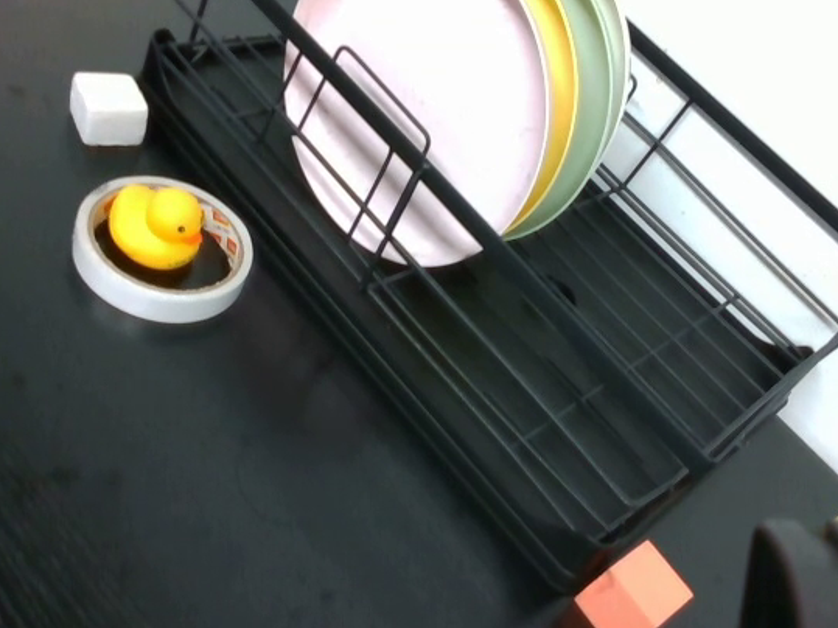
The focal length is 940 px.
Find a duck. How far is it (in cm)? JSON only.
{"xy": [154, 223], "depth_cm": 50.0}
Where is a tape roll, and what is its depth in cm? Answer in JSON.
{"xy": [137, 297], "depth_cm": 48.3}
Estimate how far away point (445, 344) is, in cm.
56.1
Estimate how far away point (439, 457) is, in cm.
52.1
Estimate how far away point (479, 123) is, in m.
0.54
